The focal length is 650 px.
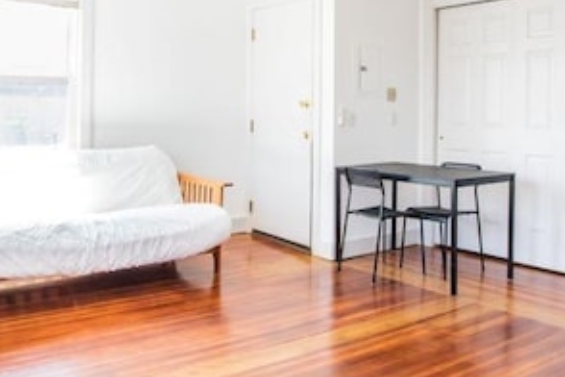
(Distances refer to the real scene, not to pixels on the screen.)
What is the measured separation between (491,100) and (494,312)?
75.7 inches

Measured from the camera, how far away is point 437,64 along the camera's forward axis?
17.7 feet

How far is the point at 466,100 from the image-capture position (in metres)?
5.20

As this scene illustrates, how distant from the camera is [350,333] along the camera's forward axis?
10.8 ft

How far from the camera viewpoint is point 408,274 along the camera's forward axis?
457 cm

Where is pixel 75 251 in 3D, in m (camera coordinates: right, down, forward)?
(-1.18, 0.36, 3.62)

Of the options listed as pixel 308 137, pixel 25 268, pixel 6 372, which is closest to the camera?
pixel 6 372

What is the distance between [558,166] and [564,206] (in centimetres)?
28

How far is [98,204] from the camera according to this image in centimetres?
435

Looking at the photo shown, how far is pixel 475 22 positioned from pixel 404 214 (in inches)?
67.8

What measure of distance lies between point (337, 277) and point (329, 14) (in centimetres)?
194

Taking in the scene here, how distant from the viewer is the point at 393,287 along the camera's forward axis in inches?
165

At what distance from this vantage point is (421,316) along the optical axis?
142 inches

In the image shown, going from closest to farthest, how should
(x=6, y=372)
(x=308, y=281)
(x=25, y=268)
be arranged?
(x=6, y=372)
(x=25, y=268)
(x=308, y=281)

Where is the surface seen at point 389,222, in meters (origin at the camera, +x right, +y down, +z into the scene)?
(0.85, 0.27, 5.34)

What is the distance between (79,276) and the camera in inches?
149

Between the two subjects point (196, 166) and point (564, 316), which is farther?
point (196, 166)

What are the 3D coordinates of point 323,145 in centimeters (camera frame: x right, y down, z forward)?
(30, -33, 497)

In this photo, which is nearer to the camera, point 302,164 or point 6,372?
point 6,372

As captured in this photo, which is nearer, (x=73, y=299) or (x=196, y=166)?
(x=73, y=299)

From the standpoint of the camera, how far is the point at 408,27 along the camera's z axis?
5.32 metres

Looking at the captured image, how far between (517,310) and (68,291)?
2632 mm

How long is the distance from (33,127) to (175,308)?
6.20ft
